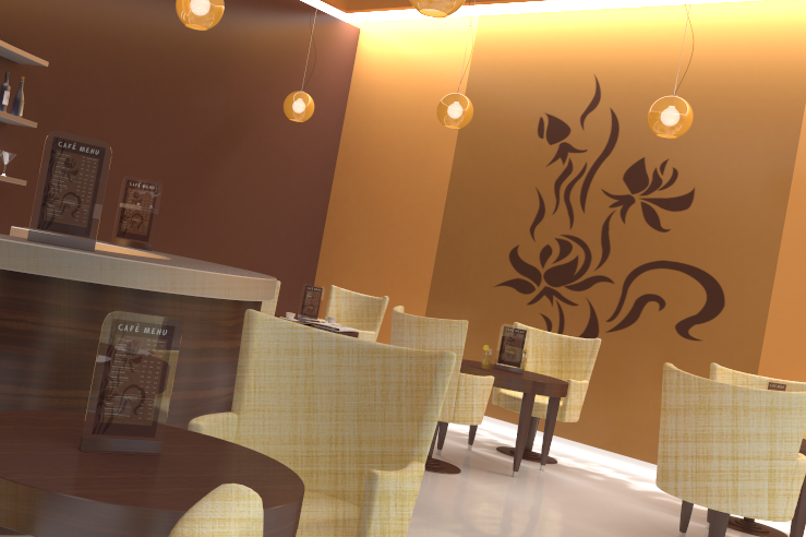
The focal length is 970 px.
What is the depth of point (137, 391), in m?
2.31
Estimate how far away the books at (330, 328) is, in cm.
814.9
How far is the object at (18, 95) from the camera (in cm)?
690.0
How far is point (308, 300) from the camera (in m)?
8.36
